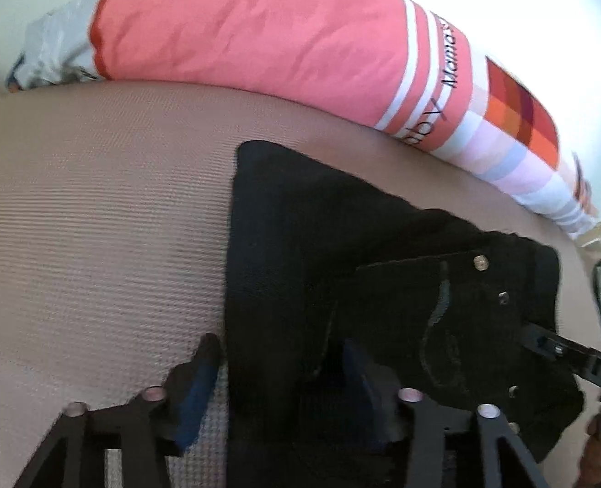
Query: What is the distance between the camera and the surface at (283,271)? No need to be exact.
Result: 109 millimeters
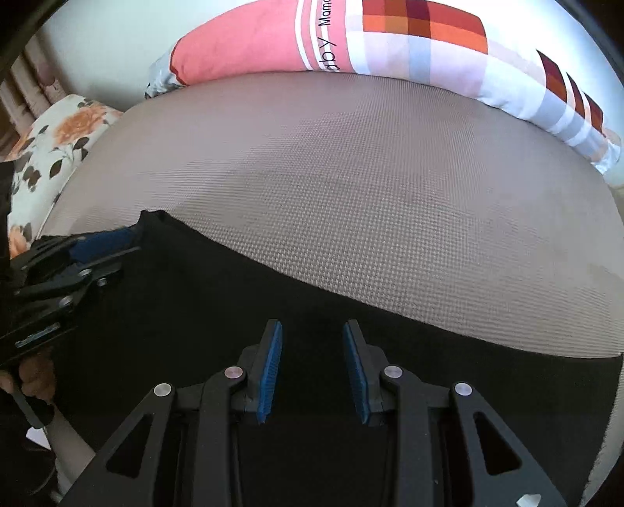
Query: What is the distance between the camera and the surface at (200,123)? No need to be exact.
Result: 268 millimeters
